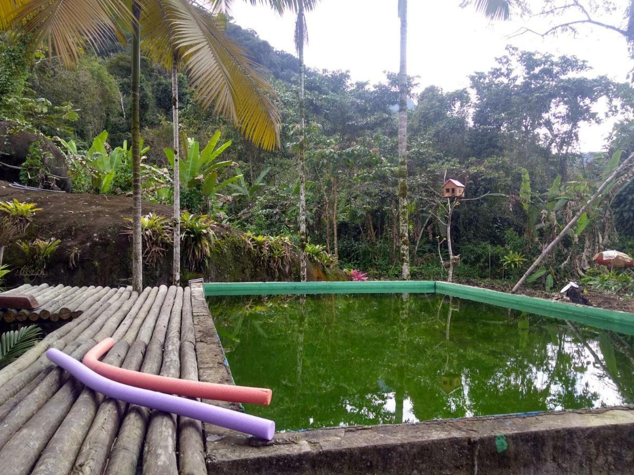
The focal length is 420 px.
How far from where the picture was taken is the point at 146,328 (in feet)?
9.31

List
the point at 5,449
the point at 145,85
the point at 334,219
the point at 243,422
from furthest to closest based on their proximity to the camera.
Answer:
the point at 145,85 → the point at 334,219 → the point at 243,422 → the point at 5,449

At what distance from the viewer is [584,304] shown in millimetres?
6500

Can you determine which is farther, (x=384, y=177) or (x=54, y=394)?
(x=384, y=177)

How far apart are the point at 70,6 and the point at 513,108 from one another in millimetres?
11674

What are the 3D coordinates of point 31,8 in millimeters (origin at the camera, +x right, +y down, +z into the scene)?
(-2081, -1676, 3062)

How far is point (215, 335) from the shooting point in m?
2.91

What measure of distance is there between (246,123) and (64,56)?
191 centimetres

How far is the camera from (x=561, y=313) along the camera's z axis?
18.8 feet

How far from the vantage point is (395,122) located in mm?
13242

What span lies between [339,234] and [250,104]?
27.5 ft

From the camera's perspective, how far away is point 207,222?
7594mm

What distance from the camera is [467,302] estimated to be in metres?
6.68

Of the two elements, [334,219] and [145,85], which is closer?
[334,219]

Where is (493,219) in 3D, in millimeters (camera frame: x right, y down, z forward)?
(5132, -514, 12180)

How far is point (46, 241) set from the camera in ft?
20.0

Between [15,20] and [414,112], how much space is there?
11926 mm

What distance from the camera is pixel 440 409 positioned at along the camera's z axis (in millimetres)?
2746

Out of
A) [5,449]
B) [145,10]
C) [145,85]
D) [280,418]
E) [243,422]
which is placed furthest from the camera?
[145,85]

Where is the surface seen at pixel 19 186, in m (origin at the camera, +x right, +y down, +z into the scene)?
(-5.35, -0.92, 7.55)

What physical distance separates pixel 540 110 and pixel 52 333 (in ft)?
42.4

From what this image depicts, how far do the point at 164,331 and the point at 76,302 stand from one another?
53.5 inches

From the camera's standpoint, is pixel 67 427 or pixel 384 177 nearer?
pixel 67 427
